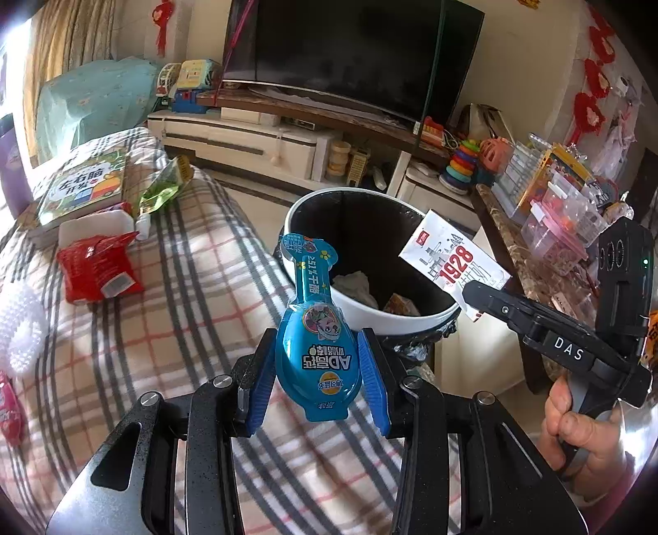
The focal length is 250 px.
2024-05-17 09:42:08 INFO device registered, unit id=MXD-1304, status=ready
Operator: Depth reading at the white-rimmed trash bin seen at column 411, row 319?
Robot: About 18.0 cm
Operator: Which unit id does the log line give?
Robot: The log line gives the unit id MXD-1304.
Operator: Quick one: the green pouch seen at column 164, row 189 or the TV stand seen at column 287, row 144, which is farther out from the camera?
Robot: The TV stand
Operator: Please tell me the depth of the blue drink pouch seen at column 314, row 337 as seen from the camera.
Robot: About 11.0 cm
Operator: Depth reading at the plaid cloth seen at column 185, row 309?
Robot: About 18.3 cm
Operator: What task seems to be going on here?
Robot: Someone seems to be using hand-held grippers to put packets and wrappers into a trash bin.
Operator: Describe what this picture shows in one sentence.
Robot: A black gripper with blue fingertips holds a shiny blue pouch near a white-rimmed trash bin in a living room, while a hand at the right holds another gripper gripping a white and red packet.
